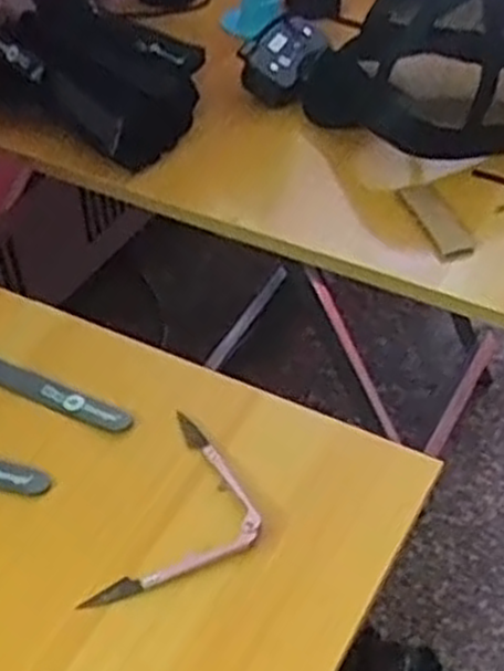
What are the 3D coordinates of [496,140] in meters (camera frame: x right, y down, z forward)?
(0.208, -0.162, 0.784)

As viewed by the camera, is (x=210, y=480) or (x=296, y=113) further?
(x=296, y=113)

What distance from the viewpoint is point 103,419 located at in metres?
0.54

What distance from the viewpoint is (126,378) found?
21.96 inches

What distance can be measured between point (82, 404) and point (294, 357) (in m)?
0.82

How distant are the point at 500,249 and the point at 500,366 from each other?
0.40m

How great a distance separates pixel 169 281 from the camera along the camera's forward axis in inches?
56.47

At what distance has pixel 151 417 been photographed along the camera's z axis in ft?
1.78

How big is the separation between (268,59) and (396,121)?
0.14 meters

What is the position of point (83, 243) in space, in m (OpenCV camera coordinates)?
(-0.258, -0.136, 1.383)

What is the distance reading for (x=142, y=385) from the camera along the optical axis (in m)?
0.56

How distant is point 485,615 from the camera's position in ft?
3.50

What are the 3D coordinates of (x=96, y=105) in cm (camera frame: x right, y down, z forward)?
(-13.0, -18.9, 77.6)

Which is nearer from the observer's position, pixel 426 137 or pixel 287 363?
pixel 426 137

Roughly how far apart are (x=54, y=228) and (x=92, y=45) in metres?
0.57

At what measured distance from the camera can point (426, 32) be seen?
0.91m

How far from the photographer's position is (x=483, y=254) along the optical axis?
102.9 cm

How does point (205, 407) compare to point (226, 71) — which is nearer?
point (205, 407)

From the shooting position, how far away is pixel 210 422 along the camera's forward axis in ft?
1.77

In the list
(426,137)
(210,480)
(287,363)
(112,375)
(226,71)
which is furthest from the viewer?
(287,363)

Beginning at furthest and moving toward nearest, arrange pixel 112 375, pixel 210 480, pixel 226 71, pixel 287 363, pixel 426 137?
1. pixel 287 363
2. pixel 226 71
3. pixel 426 137
4. pixel 112 375
5. pixel 210 480

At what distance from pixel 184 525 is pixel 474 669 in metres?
0.67

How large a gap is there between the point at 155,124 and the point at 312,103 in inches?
5.82
